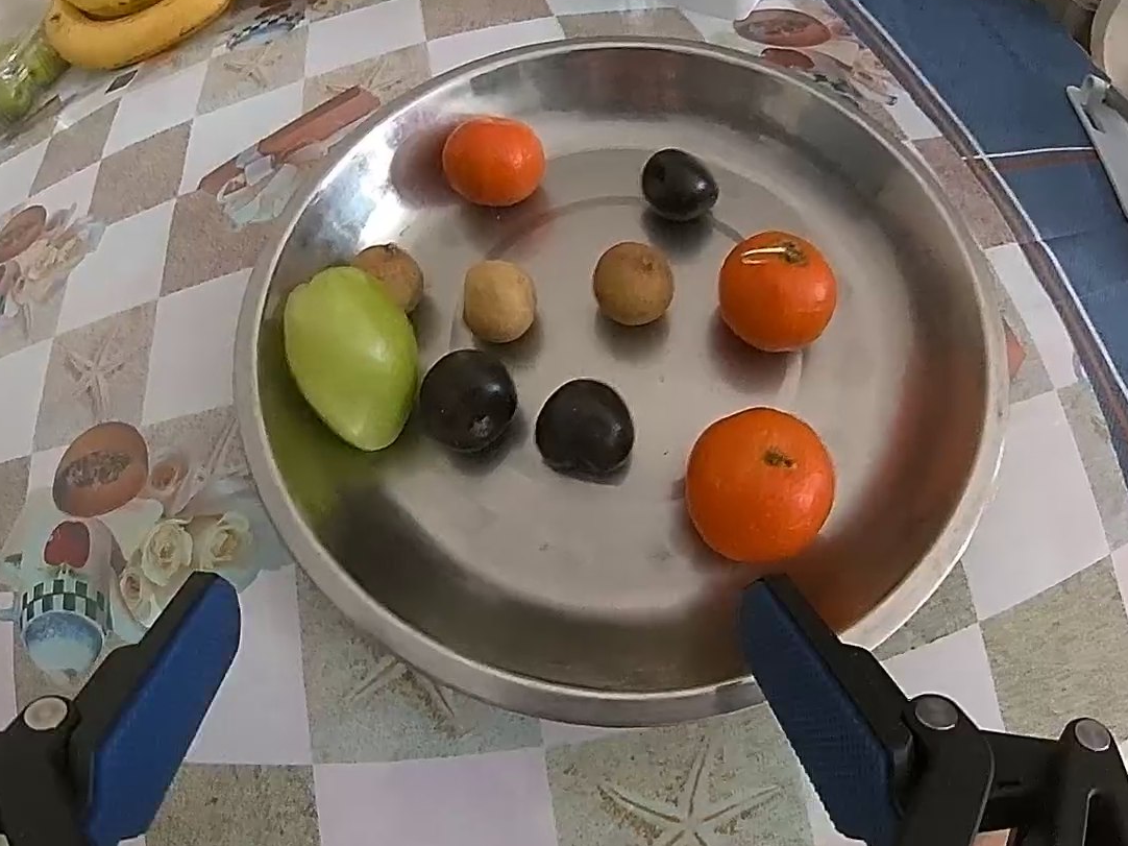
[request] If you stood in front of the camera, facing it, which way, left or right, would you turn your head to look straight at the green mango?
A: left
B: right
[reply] B: right
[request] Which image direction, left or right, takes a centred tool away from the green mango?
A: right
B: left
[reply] A: right
